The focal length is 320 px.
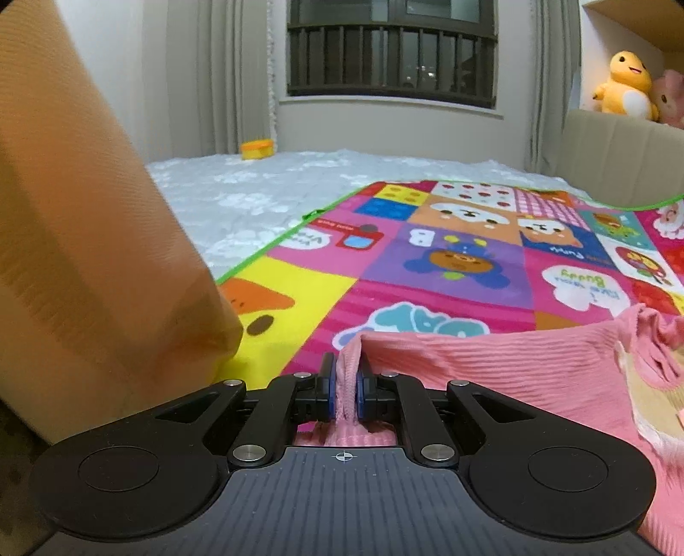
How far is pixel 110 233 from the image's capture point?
3.48 inches

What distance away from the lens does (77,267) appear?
0.077 m

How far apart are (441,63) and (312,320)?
2166mm

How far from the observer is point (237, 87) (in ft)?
5.821

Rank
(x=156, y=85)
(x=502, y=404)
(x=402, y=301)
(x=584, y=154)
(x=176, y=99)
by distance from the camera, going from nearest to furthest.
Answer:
1. (x=502, y=404)
2. (x=402, y=301)
3. (x=584, y=154)
4. (x=156, y=85)
5. (x=176, y=99)

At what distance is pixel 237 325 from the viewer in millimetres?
215

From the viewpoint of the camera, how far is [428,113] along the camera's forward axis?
178.5 centimetres

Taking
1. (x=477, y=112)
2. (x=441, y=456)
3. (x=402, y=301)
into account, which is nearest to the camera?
(x=441, y=456)

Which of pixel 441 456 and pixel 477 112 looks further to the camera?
pixel 477 112

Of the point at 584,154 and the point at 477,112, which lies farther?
the point at 477,112

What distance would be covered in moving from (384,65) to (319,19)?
0.575 metres

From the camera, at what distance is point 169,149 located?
1.552 meters

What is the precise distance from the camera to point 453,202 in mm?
616

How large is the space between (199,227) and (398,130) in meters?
1.739

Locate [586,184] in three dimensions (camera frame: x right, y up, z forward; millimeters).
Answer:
(867, 352, 857)

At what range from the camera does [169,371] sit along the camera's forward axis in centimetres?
15.0

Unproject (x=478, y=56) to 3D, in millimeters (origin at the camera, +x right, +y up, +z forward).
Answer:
(897, 1509, 1593)

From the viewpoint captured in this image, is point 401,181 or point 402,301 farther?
point 401,181

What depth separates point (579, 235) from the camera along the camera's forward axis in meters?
0.495

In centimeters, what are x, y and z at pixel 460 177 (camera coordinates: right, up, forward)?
(32.8, 29.7, 82.8)

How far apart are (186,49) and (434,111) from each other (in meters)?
1.656

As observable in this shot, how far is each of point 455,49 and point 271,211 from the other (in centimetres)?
199.0

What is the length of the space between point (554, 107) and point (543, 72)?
0.811 feet
